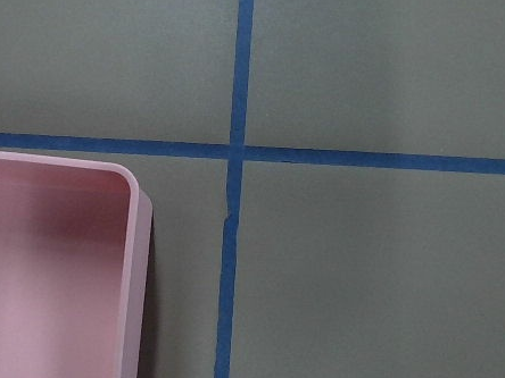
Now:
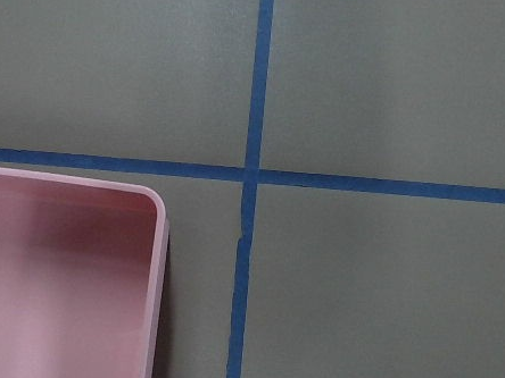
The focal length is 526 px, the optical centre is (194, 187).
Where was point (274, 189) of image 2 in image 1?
[261, 165]
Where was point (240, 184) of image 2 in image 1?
[225, 162]
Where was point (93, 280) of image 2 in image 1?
[76, 266]
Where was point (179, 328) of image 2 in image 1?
[165, 312]
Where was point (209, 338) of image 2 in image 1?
[197, 322]
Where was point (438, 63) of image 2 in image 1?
[430, 28]
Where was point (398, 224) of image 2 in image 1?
[391, 199]
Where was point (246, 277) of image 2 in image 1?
[233, 258]
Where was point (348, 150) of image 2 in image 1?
[337, 123]
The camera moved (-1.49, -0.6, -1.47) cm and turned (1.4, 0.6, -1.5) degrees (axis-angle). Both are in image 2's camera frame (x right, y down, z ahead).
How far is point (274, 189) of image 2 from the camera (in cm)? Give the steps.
Same point in image 1: (261, 165)
Lens distortion: small
Without the rotation = (261, 165) rotated by (-1.4, -0.6, 1.5) degrees = (256, 180)
Shift in x = 256 - 274 = -18 px
Pixels from centre = 256 - 194 = 62 px
Depth = (focal length * move right - pixels from centre * move ahead) / shift = (526 * (-1.49) - 62 * (-1.47)) / (-18) = (-783.74 - (-91.14)) / (-18) = -692.6 / (-18) = 38.5 cm
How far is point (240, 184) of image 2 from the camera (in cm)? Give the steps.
Same point in image 1: (225, 162)
Lens distortion: small
Without the rotation = (225, 162) rotated by (-1.4, -0.6, 1.5) degrees = (220, 176)
Shift in x = 220 - 240 = -20 px
Pixels from centre = 220 - 194 = 26 px
Depth = (focal length * move right - pixels from centre * move ahead) / shift = (526 * (-1.49) - 26 * (-1.47)) / (-20) = (-783.74 - (-38.22)) / (-20) = -745.52 / (-20) = 37.3 cm
